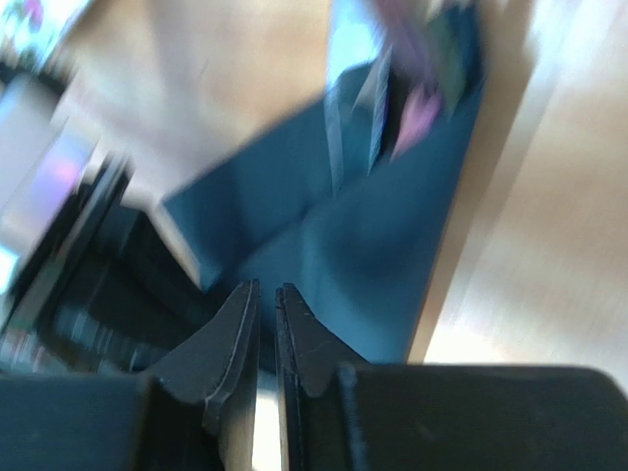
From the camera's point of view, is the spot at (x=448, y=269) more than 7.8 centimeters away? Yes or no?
yes
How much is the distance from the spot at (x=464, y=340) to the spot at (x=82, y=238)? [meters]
The distance is about 0.129 meters.
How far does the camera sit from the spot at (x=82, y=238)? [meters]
Its depth is about 0.150 meters.
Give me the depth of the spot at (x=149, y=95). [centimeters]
I'd estimate 21.7 centimeters.
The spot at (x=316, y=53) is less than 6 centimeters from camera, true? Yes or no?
no
